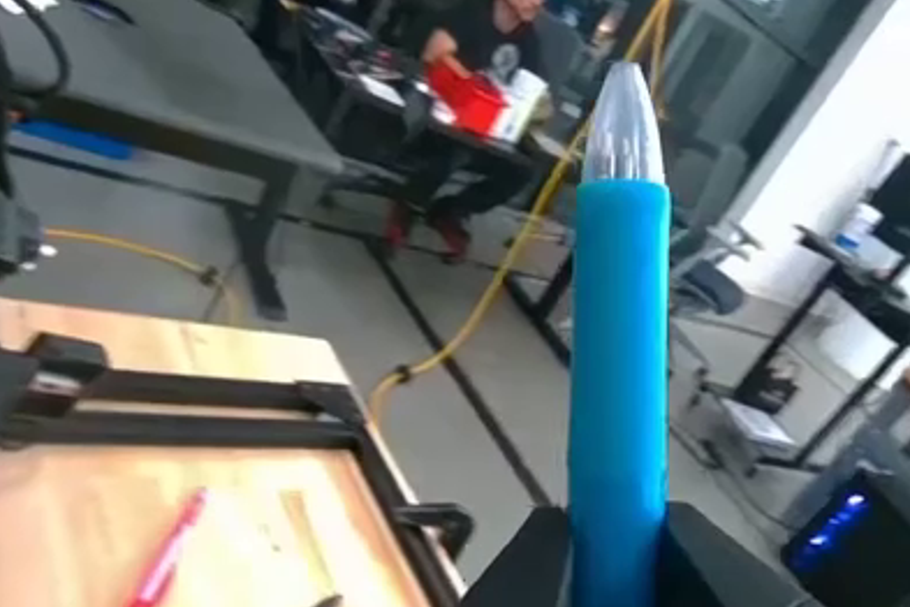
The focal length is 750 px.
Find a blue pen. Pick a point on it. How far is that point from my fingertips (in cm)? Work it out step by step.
Where the fingertips would meet: at (607, 534), depth ≈ 10.9 cm
Blue pen: at (617, 432), depth ≈ 9.7 cm
Ahead = object depth - fingertip depth = 9.7 - 10.9 = -1.2 cm
Right of the fingertips ≈ 0.0 cm
Down from the fingertips ≈ -1.5 cm
Straight-line distance = √(ahead² + right² + down²) = √((-1.2)² + 0.0² + (-1.5)²) = 1.9 cm
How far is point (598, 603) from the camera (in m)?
0.097
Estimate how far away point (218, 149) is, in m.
0.849
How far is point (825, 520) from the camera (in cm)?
292.6
